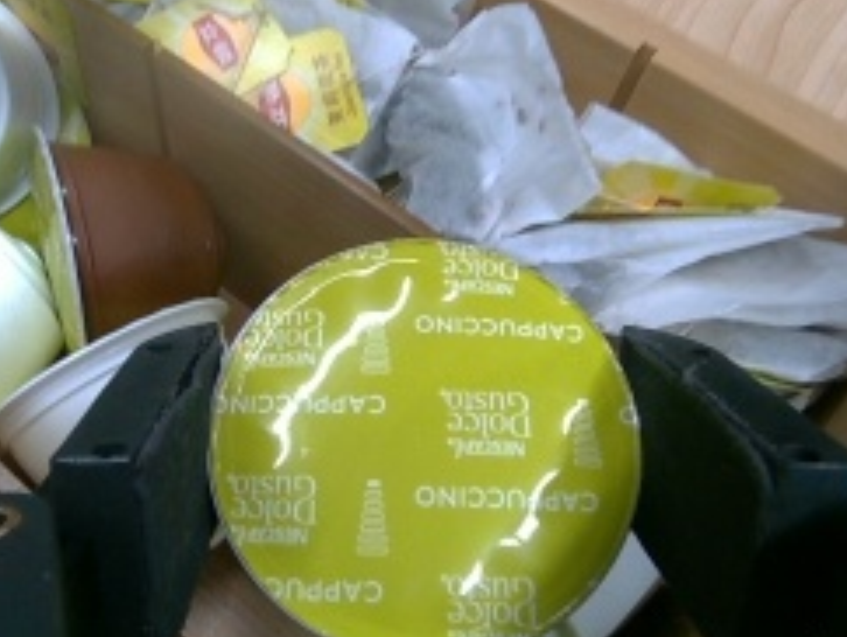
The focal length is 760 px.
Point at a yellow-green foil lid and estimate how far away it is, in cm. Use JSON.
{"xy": [428, 456], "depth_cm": 8.0}
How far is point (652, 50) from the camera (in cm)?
15.5
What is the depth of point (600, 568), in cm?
8.0
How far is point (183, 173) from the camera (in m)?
0.154
